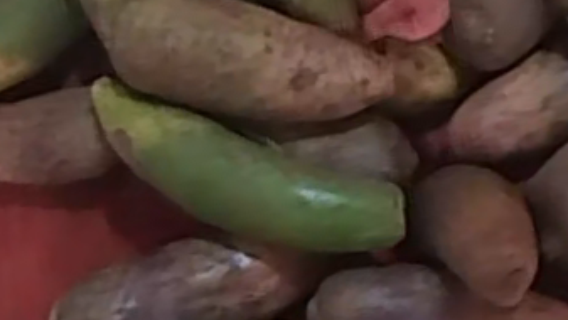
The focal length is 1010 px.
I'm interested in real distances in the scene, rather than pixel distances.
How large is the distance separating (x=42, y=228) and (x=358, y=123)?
22.7 cm

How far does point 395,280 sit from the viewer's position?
1.946 ft

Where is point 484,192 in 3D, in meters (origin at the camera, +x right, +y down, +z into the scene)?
(0.116, 0.019, 0.579)

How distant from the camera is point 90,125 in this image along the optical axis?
0.654 m

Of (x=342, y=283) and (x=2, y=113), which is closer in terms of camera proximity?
(x=342, y=283)

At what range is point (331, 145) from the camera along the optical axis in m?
0.623

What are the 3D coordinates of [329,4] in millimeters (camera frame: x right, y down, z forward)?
(29, -99, 642)

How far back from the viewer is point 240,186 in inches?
22.77

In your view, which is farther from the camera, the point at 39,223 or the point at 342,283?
the point at 39,223

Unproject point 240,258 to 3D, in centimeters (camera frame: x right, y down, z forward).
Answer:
(-2.6, 5.9, 60.5)

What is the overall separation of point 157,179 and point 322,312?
0.415 ft

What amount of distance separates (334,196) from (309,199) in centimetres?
1.5

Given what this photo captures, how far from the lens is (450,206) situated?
57.9 centimetres

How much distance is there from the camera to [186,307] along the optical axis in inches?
23.49

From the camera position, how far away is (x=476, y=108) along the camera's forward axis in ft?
2.084

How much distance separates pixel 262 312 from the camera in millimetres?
611

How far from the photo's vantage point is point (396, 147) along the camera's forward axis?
63.2 cm

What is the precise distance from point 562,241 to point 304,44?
0.193 metres

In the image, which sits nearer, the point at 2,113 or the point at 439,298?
the point at 439,298

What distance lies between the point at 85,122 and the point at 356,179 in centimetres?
18.4

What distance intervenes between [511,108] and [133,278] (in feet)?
0.846
